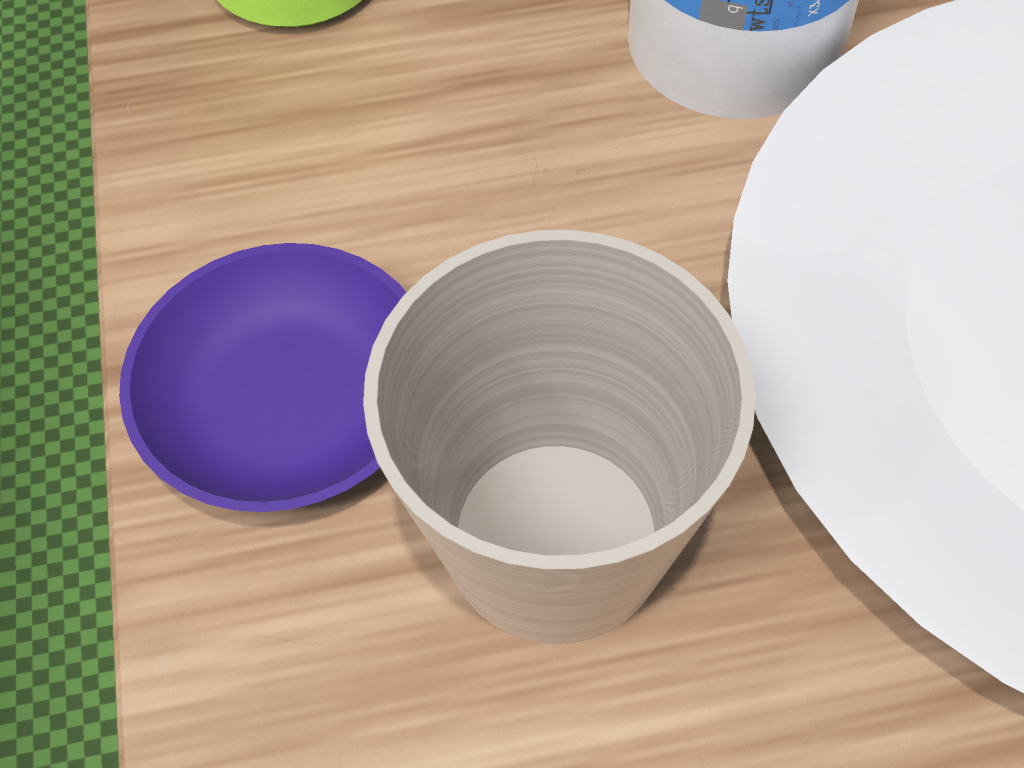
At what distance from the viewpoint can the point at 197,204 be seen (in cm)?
41.4

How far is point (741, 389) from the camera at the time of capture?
0.908 feet

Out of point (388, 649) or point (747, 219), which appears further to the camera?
point (747, 219)

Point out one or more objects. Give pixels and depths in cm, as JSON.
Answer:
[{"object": "cup", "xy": [558, 423], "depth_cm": 35.3}]

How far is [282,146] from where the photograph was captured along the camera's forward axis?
0.426 metres

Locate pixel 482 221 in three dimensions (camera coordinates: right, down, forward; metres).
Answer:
(-0.010, -0.053, 0.408)

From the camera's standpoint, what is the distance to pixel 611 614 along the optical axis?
31.3 cm

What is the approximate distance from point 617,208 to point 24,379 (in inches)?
35.26

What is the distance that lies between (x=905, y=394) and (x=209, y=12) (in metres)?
0.280

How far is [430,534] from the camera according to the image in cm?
27.3

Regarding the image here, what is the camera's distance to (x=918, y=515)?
33.8 cm

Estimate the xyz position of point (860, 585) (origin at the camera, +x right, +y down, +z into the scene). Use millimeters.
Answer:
(95, 55, 343)

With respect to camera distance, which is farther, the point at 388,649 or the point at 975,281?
the point at 975,281

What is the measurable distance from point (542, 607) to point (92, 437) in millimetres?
920

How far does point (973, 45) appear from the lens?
41.8 cm

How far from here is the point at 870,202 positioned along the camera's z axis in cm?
39.6

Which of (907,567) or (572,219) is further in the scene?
(572,219)

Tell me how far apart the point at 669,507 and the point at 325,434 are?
103mm
